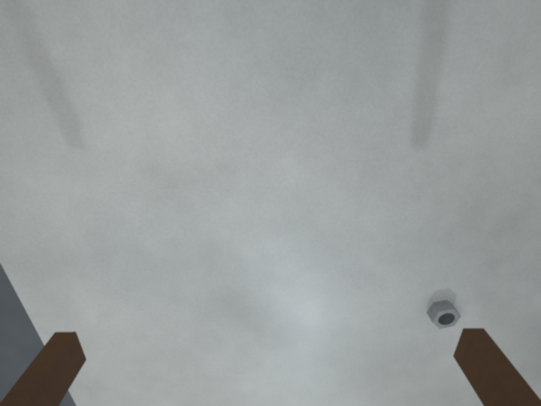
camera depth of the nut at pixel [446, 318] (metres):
0.124
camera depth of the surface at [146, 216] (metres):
0.105
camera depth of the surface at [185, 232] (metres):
0.108
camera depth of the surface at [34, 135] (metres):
0.092
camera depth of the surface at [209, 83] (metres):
0.086
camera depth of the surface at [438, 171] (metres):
0.098
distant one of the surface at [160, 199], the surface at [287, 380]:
surface at [287, 380]
